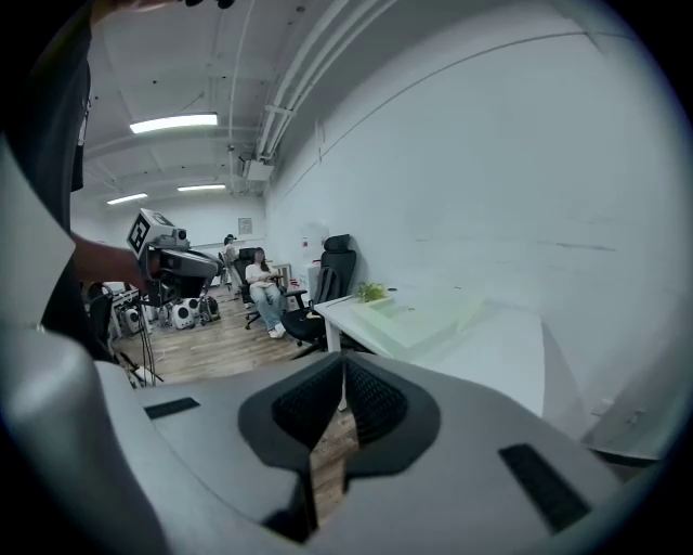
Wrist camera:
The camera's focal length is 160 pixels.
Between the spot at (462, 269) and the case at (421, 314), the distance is 37.8 cm.
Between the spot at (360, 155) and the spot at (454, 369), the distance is 154.4 cm.
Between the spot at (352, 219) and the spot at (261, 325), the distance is 191.5 cm.
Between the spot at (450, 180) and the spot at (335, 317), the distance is 90.8 cm.
